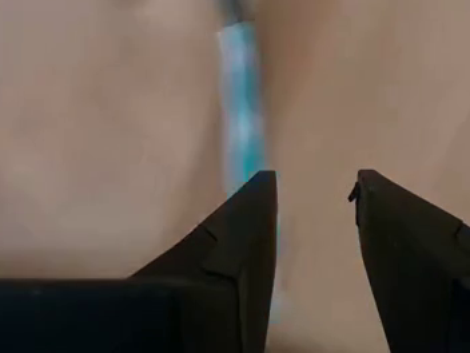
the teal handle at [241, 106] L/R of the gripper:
Left
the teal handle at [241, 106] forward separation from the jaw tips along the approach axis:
53 millimetres
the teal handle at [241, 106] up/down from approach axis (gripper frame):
Up by 5 millimetres
